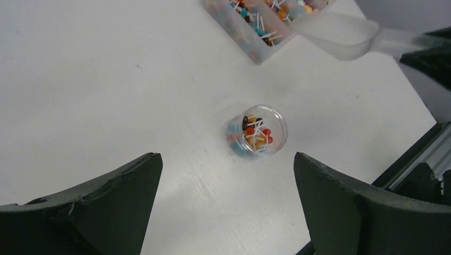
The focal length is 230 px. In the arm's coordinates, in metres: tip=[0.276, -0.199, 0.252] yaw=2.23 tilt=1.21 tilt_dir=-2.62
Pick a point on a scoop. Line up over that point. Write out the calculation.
Scoop: at (348, 35)
Going straight down, the gripper lands at: (176, 184)
Offset right in the image ≈ 0.167 m
Offset up in the image ≈ 0.169 m
Image right, in the arm's axes = (cos(yaw), sin(yaw)) = (cos(2.23), sin(2.23)) = (-0.612, 0.790)
Image up, in the arm's axes = (-sin(yaw), cos(yaw)) = (-0.790, -0.612)
Move = offset right · image right + offset up · image up = 0.167 · (-0.612, 0.790) + 0.169 · (-0.790, -0.612) = (-0.236, 0.029) m
Goal = tip + move = (0.276, -0.199) + (-0.236, 0.029) = (0.040, -0.170) m
Distance to move = √((-0.236)² + 0.029²) = 0.238 m
Lined up to begin with (within 0.02 m)? 0.238 ≥ 0.02, so no
